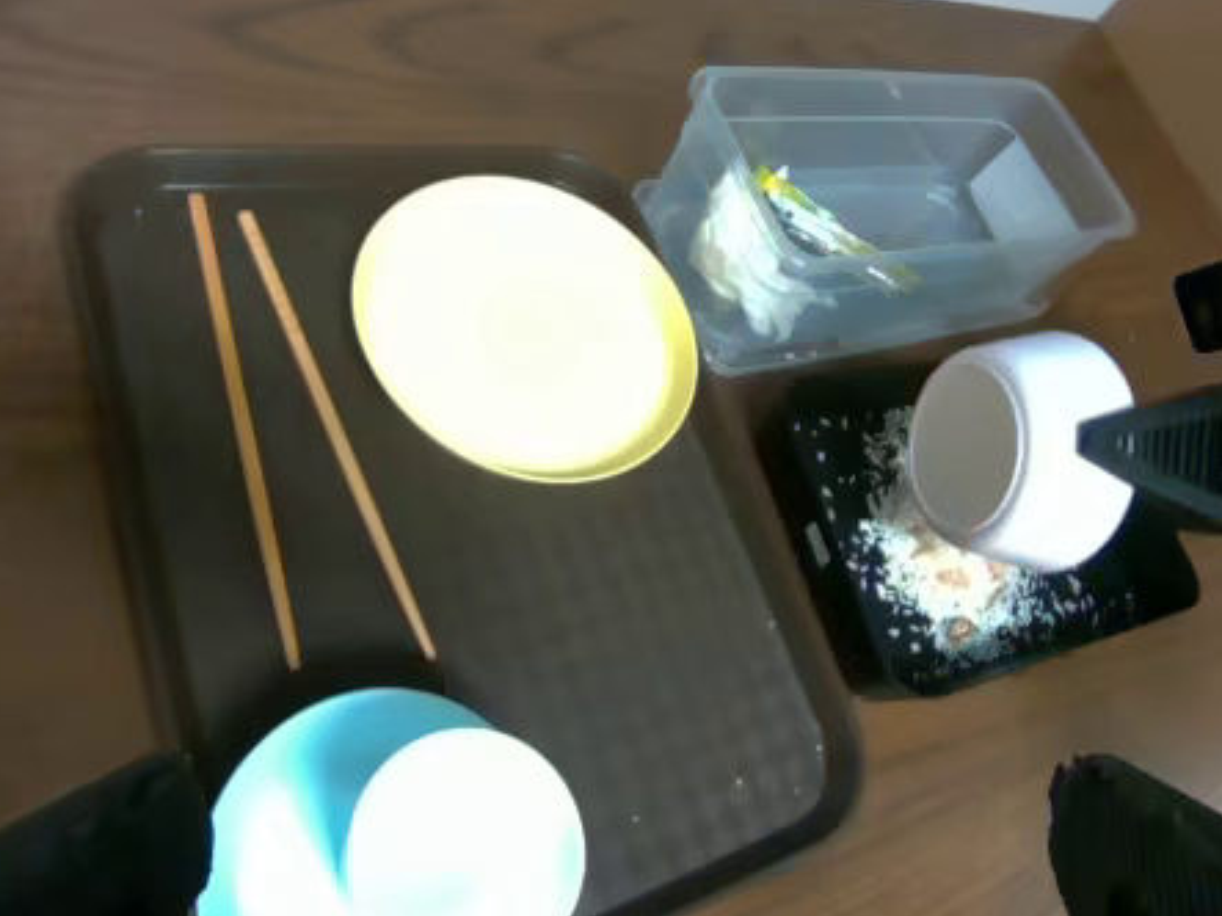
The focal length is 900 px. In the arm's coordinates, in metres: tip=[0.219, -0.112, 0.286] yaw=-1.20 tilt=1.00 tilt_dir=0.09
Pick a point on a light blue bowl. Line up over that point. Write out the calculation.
Light blue bowl: pixel (271, 909)
Where the gripper would land: (337, 899)
Offset right in the picture: about -0.014 m
Offset up in the picture: about -0.001 m
Picture right, in the arm's axes = (cos(yaw), sin(yaw)) = (cos(-1.20), sin(-1.20)) = (0.362, -0.932)
Picture up, in the arm's axes = (-sin(yaw), cos(yaw)) = (0.932, 0.362)
Move = offset right * picture right + offset up * picture up = -0.014 * (0.362, -0.932) + (-0.001) * (0.932, 0.362) = (-0.006, 0.013) m
New position = tip + move = (0.219, -0.112) + (-0.006, 0.013) = (0.213, -0.099) m
Distance to move = sqrt((-0.006)^2 + 0.013^2) = 0.014 m
Already lined up (within 0.02 m)? 0.014 < 0.02, so yes
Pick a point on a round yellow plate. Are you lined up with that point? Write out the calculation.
Round yellow plate: pixel (522, 321)
Where the gripper would land: (337, 899)
Offset right in the picture: about 0.062 m
Offset up in the picture: about 0.286 m
Picture right, in the arm's axes = (cos(yaw), sin(yaw)) = (cos(-1.20), sin(-1.20)) = (0.362, -0.932)
Picture up, in the arm's axes = (-sin(yaw), cos(yaw)) = (0.932, 0.362)
Move = offset right * picture right + offset up * picture up = 0.062 * (0.362, -0.932) + 0.286 * (0.932, 0.362) = (0.289, 0.046) m
New position = tip + move = (0.219, -0.112) + (0.289, 0.046) = (0.508, -0.066) m
Distance to move = sqrt(0.289^2 + 0.046^2) = 0.293 m
Lined up (within 0.02 m)? 0.293 >= 0.02, so no
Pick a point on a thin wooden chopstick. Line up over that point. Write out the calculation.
Thin wooden chopstick: pixel (246, 219)
Where the gripper would land: (337, 899)
Offset right in the picture: about -0.082 m
Offset up in the picture: about 0.306 m
Picture right, in the arm's axes = (cos(yaw), sin(yaw)) = (cos(-1.20), sin(-1.20)) = (0.362, -0.932)
Picture up, in the arm's axes = (-sin(yaw), cos(yaw)) = (0.932, 0.362)
Move = offset right * picture right + offset up * picture up = -0.082 * (0.362, -0.932) + 0.306 * (0.932, 0.362) = (0.256, 0.187) m
New position = tip + move = (0.219, -0.112) + (0.256, 0.187) = (0.475, 0.075) m
Distance to move = sqrt(0.256^2 + 0.187^2) = 0.317 m
Already lined up (within 0.02 m)? 0.317 >= 0.02, so no
